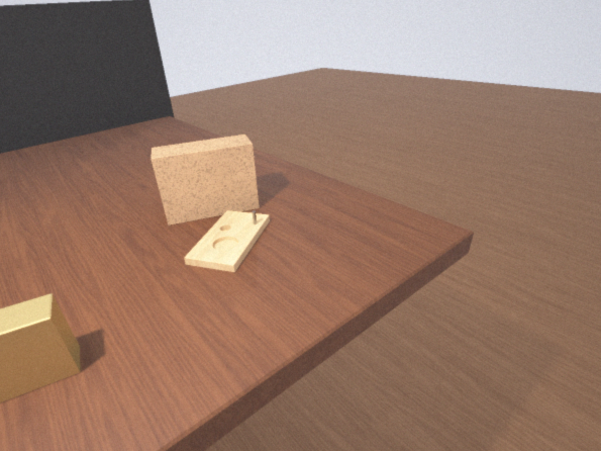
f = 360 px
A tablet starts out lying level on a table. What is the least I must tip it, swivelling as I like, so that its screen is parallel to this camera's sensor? 60 deg
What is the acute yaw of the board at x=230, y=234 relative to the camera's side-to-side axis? 75 deg
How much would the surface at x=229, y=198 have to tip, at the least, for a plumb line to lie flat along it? 0 deg
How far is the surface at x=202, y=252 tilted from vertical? 90 deg
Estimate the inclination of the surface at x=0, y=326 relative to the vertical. 90 deg
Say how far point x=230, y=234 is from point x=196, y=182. 8 cm
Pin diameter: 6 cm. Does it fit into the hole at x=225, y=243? no
